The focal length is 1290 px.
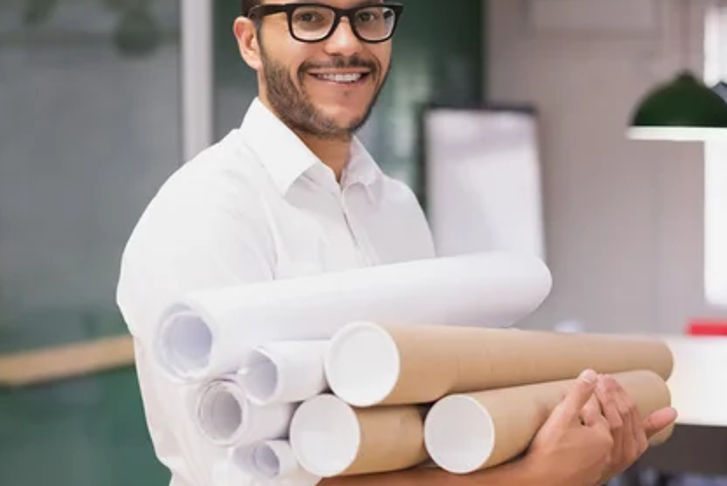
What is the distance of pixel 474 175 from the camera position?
26.8 feet

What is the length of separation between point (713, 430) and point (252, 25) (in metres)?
2.65

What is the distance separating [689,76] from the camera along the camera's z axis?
514cm

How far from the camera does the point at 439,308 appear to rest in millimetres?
1129

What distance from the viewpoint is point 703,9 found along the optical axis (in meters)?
8.38

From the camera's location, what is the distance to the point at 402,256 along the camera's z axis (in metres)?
1.50

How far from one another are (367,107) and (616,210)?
299 inches

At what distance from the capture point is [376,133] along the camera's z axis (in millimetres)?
7485

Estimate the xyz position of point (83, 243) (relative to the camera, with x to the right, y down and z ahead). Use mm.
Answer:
(-889, 3, 4047)

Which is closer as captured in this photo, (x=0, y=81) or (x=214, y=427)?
(x=214, y=427)

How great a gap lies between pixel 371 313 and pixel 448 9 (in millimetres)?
7587

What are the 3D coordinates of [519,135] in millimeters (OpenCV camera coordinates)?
(1023, -704, 8488)

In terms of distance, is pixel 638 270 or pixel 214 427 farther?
pixel 638 270

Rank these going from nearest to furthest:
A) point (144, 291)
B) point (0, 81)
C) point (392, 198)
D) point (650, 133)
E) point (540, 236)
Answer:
point (144, 291), point (392, 198), point (0, 81), point (650, 133), point (540, 236)

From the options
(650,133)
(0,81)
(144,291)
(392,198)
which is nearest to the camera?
(144,291)

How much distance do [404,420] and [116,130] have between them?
3.34 meters

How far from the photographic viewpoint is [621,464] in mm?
1178

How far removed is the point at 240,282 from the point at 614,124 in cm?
782

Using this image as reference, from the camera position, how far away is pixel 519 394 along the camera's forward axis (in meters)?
1.08

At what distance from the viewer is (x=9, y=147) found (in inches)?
146

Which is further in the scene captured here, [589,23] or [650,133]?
[589,23]

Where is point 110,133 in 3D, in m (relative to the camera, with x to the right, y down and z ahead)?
(-0.82, -0.36, 4.17)

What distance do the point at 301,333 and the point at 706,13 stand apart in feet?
25.8
